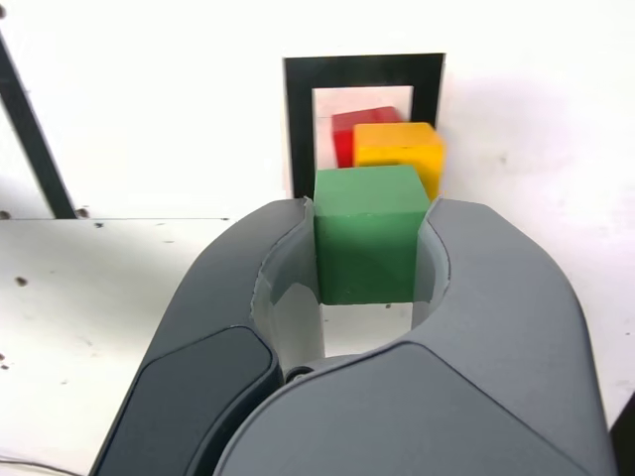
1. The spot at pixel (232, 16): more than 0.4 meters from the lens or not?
No.
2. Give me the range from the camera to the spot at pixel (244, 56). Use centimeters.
23.5
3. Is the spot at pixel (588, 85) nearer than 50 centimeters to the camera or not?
Yes.
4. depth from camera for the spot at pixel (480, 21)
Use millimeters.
220
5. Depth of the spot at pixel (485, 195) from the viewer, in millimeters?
277
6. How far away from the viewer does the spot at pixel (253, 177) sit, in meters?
0.276
